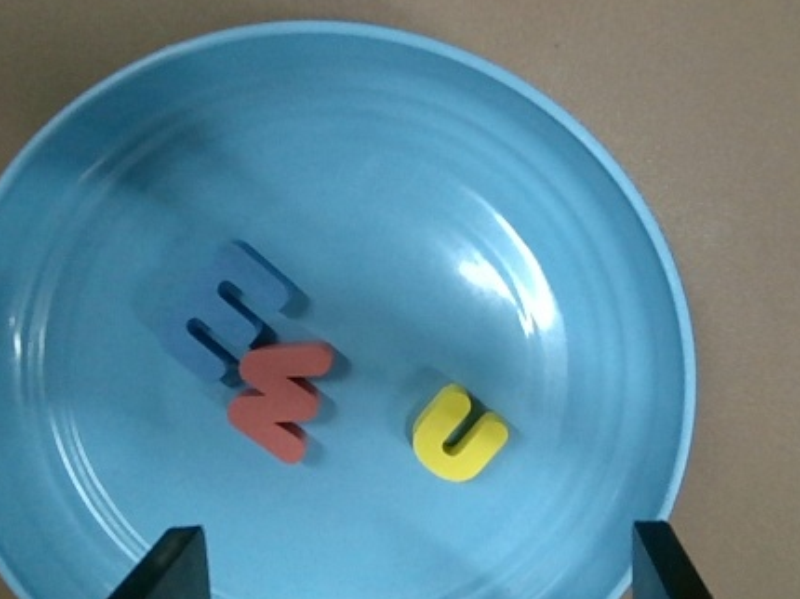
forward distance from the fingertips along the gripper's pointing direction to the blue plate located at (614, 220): 36 mm
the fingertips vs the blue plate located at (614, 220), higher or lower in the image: lower
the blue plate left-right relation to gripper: right
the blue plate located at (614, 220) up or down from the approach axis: up
